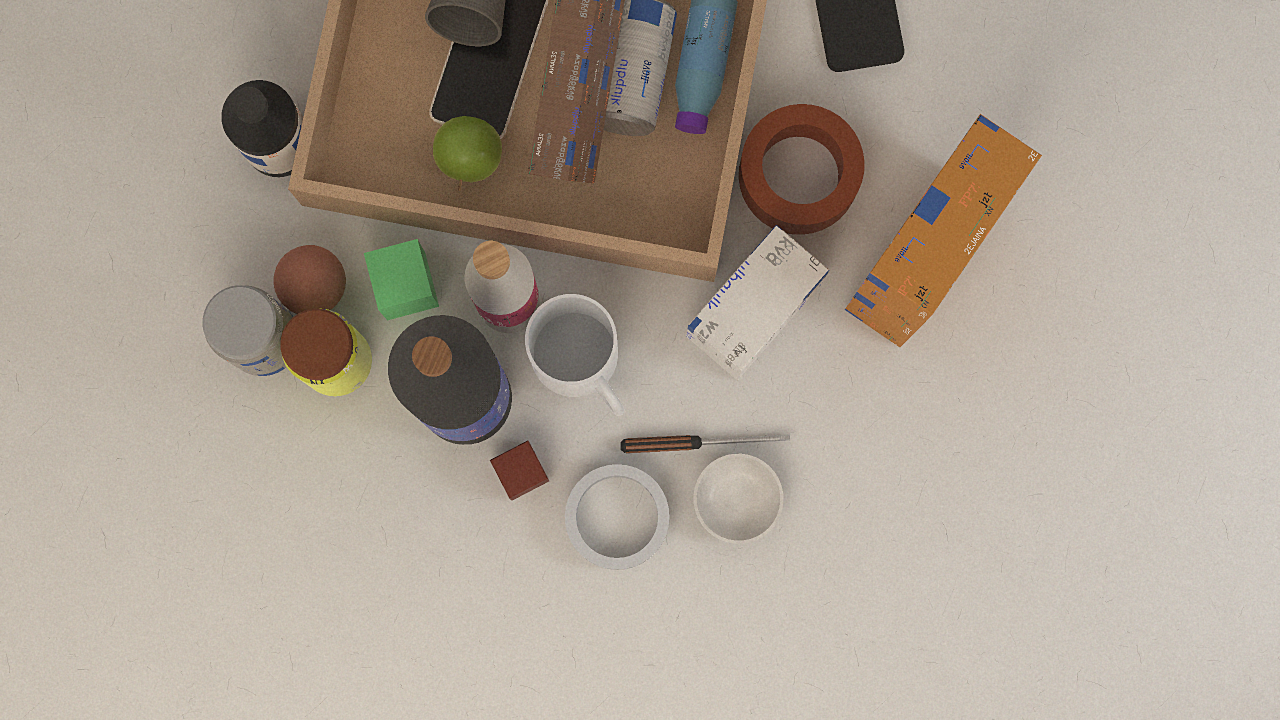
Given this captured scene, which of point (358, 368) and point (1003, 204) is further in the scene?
point (358, 368)

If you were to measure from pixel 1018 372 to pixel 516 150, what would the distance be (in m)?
0.522

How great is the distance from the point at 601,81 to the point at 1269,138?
0.648 meters

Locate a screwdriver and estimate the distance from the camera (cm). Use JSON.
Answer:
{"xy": [687, 442], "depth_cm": 182.9}

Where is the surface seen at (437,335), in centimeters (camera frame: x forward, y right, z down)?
(157.6, -16.3, -2.0)

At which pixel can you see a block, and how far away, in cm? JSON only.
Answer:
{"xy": [401, 279], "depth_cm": 179.5}

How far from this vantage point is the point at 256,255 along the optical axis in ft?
6.117

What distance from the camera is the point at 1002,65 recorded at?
1.889 m

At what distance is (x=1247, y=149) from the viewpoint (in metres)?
1.879

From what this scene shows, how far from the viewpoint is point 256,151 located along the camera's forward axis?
5.811ft

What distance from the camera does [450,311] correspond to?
73.14 inches

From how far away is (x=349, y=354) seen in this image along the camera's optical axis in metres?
1.730

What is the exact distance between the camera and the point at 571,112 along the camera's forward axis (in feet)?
5.669

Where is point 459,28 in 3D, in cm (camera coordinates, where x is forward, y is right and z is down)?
(187.0, -17.2, -31.6)

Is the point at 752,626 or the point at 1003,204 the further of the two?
the point at 752,626

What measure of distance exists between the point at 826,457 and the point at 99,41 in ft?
2.640

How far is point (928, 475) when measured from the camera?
6.032 ft

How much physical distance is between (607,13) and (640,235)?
0.729ft

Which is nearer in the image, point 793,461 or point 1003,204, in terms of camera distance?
point 1003,204
